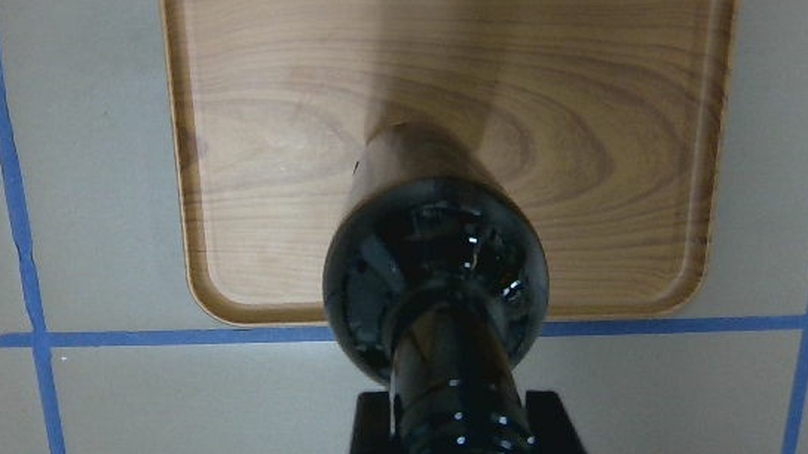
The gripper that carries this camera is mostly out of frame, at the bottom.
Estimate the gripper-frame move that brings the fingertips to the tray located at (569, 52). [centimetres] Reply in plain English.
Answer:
Shift 8.0 cm right, 10.9 cm up and 23.4 cm forward.
